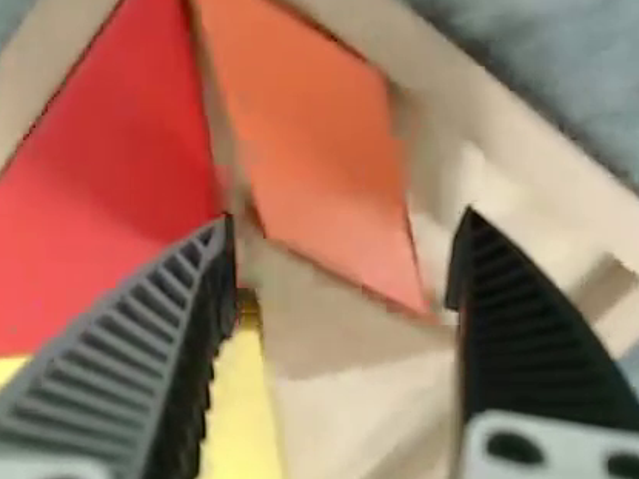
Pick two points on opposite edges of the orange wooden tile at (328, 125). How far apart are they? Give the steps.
True size ≈ 2.7 cm
Endpoints: (240, 152), (388, 107)
Size in the image = sqrt((388 - 240)^2 + (152 - 107)^2) = 155 px
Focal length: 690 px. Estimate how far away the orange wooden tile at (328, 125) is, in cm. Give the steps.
Distance = focal length * true size / size in the image = 690 * 2.7 / 155 = 12.0 cm
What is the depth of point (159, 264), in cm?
10.7
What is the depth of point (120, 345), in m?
0.093
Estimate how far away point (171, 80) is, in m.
0.117
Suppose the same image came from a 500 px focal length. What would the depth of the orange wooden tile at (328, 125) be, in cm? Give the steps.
Distance = focal length * true size / size in the image = 500 * 2.7 / 155 = 8.7 cm
